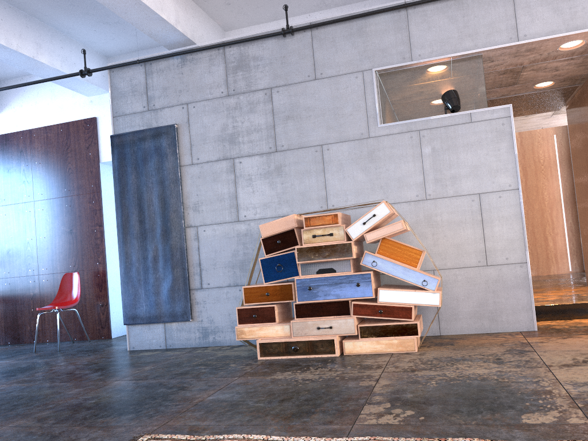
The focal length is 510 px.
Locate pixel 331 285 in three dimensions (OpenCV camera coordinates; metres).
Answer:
(0.14, 0.48, 4.48)

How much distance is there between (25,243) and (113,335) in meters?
1.96

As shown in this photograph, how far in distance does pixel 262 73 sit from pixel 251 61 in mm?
187

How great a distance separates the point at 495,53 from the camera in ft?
16.5

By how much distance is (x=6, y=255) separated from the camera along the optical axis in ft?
24.9

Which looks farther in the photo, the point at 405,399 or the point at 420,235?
the point at 420,235

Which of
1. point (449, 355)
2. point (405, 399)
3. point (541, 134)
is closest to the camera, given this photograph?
point (405, 399)

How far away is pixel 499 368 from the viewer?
11.3ft

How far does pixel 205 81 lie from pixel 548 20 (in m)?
3.54

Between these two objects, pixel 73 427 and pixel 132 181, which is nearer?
pixel 73 427

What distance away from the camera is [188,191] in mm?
5695

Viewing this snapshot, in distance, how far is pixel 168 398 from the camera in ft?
11.4

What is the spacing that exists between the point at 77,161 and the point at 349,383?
5703mm

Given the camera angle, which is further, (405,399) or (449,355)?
(449,355)

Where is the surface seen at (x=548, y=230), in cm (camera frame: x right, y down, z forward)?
(424, -2, 926)

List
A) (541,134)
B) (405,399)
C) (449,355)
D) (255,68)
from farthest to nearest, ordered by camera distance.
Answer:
(541,134), (255,68), (449,355), (405,399)

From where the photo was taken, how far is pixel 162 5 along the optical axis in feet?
17.2

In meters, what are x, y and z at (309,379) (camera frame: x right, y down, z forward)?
(-0.04, 1.06, 3.63)

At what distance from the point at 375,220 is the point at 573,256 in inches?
250

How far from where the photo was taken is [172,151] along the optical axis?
18.8 ft

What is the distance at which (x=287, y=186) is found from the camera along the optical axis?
5.39 m

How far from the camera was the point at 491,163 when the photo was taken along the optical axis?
4866 mm

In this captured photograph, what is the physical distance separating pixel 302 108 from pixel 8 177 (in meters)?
5.02
